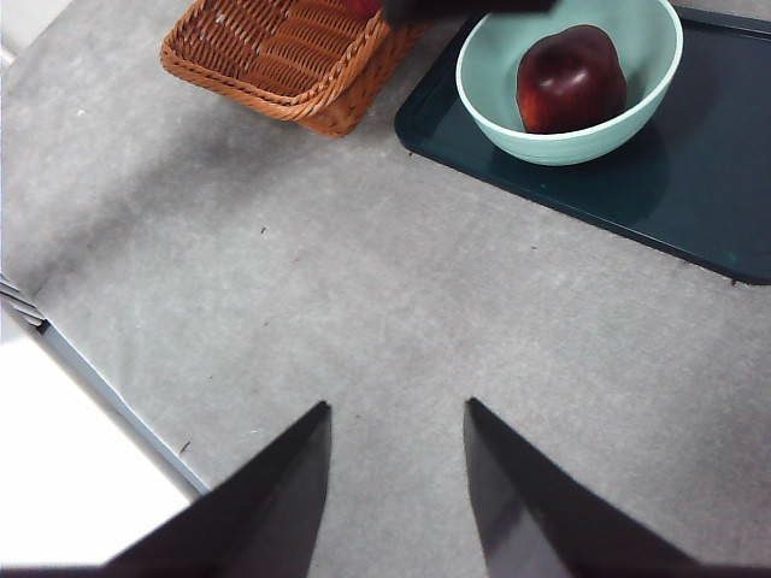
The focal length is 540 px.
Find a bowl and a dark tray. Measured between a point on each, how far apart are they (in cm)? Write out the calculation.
Bowl: pixel (643, 29), depth: about 30.9 cm
Dark tray: pixel (683, 189), depth: about 30.3 cm
Offset across the image: about 9.4 cm
Depth offset = 30.9 - 30.3 = 0.6 cm
Distance = sqrt(offset across the image^2 + depth offset^2) = sqrt(9.4^2 + 0.6^2) = 9.4 cm
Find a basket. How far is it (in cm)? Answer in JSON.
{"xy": [298, 60], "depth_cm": 46.1}
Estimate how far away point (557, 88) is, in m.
0.30
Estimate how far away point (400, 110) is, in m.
0.40
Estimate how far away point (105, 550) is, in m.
0.33
